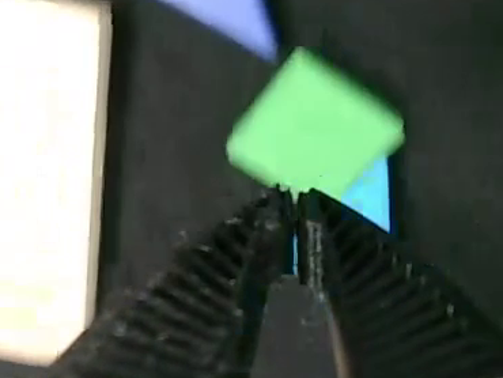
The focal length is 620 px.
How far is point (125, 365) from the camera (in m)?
0.084
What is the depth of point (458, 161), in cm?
18.4
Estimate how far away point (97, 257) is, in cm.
20.0
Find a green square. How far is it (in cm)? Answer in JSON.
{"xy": [316, 129], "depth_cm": 17.3}
